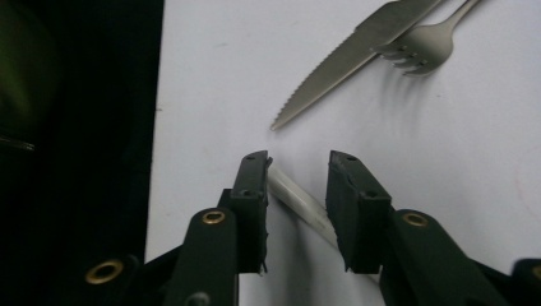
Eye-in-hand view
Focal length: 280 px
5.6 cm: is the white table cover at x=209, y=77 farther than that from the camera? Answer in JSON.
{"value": true}

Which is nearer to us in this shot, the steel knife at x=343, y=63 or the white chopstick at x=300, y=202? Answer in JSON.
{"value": "white chopstick"}

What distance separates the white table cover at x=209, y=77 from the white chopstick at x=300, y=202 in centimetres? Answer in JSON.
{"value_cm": 7.3}

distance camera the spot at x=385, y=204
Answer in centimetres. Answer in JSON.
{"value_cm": 6.5}

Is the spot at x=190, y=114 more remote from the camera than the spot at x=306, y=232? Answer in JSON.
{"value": true}

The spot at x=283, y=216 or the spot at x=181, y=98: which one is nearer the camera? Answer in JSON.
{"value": "spot at x=283, y=216"}

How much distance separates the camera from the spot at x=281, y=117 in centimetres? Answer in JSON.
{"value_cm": 12.1}

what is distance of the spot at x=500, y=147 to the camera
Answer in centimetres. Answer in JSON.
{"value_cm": 11.6}

